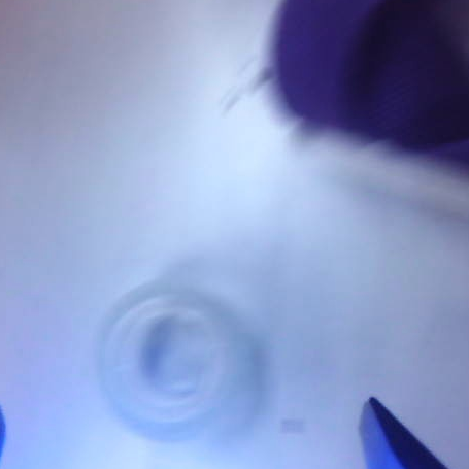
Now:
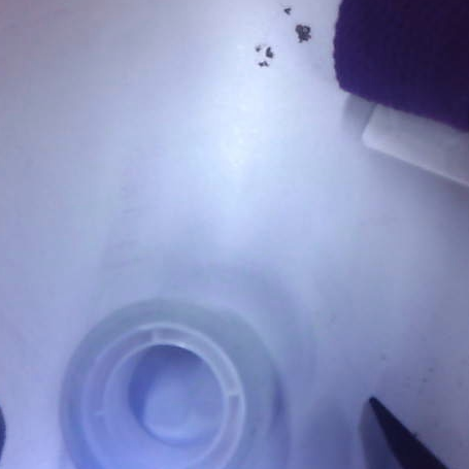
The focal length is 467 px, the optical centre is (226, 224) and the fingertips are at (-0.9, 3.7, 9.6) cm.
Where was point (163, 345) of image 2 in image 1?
[167, 314]
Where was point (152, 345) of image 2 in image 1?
[159, 315]
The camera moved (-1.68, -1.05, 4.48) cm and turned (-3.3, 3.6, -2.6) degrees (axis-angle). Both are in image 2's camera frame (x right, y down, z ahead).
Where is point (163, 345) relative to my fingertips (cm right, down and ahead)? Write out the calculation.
In image 1: (167, 314)
Lens distortion: small
Corrected for the turn = (167, 314) rotated by (3.3, -3.6, 2.6) degrees = (134, 284)
Shift in y = 284 - 345 = -61 px
Pixels from centre = 284 - 224 = 60 px
Depth = (focal length * move down - pixels from centre * move ahead) / shift = (467 * (-1.05) - 60 * 4.48) / (-61) = (-490.35 - 268.8) / (-61) = -759.15 / (-61) = 12.4 cm
Right of the camera = (x - centre x) * depth / focal length = (163 - 226) * 12.4 / 467 = -1.7 cm
Down from the camera = (y - centre y) * depth / focal length = (345 - 224) * 12.4 / 467 = 3.2 cm
From the fingertips = (right, down, depth) - fingertips = (-1.7, 3.2, 12.4) - (-0.9, 3.7, 9.6) = (-0.8, -0.5, 2.8) cm
Between the fingers? no
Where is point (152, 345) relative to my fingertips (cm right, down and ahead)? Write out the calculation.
In image 1: (159, 315)
Lens distortion: small
Corrected for the turn = (159, 315) rotated by (3.3, -3.6, 2.6) degrees = (126, 284)
Shift in y = 284 - 345 = -61 px
Pixels from centre = 284 - 224 = 60 px
Depth = (focal length * move down - pixels from centre * move ahead) / shift = (467 * (-1.05) - 60 * 4.48) / (-61) = (-490.35 - 268.8) / (-61) = -759.15 / (-61) = 12.4 cm
Right of the camera = (x - centre x) * depth / focal length = (152 - 226) * 12.4 / 467 = -2.0 cm
Down from the camera = (y - centre y) * depth / focal length = (345 - 224) * 12.4 / 467 = 3.2 cm
From the fingertips = (right, down, depth) - fingertips = (-2.0, 3.2, 12.4) - (-0.9, 3.7, 9.6) = (-1.1, -0.5, 2.8) cm
Between the fingers? no
